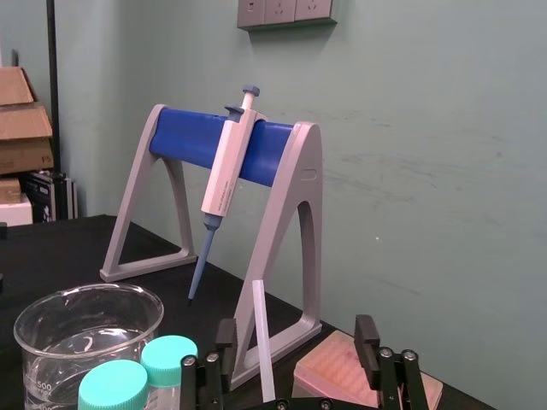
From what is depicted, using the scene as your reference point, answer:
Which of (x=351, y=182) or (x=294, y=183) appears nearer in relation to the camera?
(x=294, y=183)

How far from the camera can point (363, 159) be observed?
0.708 metres

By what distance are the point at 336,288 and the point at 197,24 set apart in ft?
2.715

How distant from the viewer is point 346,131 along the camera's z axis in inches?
28.48

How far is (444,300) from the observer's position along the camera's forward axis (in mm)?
641

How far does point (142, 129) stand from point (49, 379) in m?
1.124

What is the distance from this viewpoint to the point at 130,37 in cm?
117.8

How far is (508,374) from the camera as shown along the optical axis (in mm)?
588

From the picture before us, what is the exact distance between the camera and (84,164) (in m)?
1.531

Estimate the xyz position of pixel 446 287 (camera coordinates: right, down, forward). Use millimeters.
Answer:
(323, 147, 636)

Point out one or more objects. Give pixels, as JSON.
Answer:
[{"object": "stirring rod", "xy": [264, 342]}]

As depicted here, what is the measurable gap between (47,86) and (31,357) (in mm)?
1903

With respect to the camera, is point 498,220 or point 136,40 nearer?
point 498,220

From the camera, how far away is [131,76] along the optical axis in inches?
47.47

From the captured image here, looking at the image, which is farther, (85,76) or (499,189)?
(85,76)

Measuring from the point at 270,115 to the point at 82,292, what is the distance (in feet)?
2.164

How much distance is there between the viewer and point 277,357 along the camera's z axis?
0.389 m

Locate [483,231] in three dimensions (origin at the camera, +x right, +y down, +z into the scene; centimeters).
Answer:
(36.3, 3.6, 58.8)
